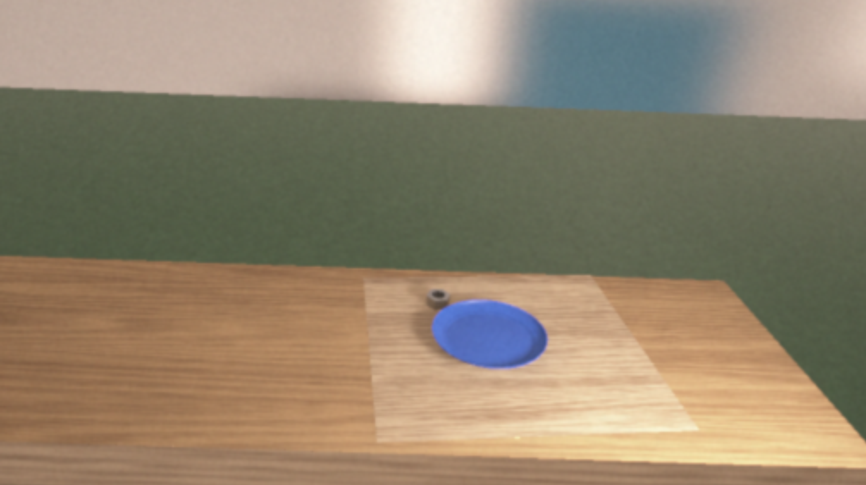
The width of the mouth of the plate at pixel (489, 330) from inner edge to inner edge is 19 centimeters.
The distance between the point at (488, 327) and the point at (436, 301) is 10 centimeters.
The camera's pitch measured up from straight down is 63°.
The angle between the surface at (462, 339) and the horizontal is 0°.
